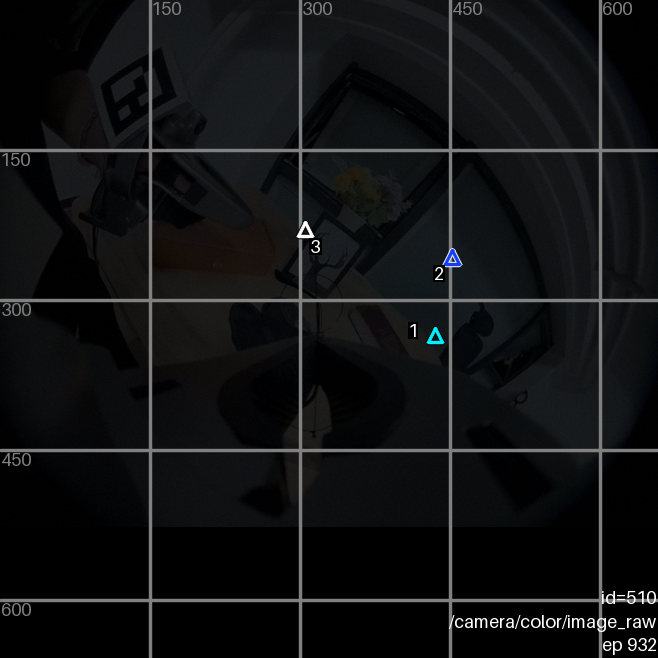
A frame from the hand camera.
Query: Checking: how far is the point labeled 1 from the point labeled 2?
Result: 74.0 centimeters
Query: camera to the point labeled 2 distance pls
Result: 93.5 centimeters
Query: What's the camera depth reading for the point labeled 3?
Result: 115.0 centimeters
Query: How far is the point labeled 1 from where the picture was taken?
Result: 116.8 centimeters
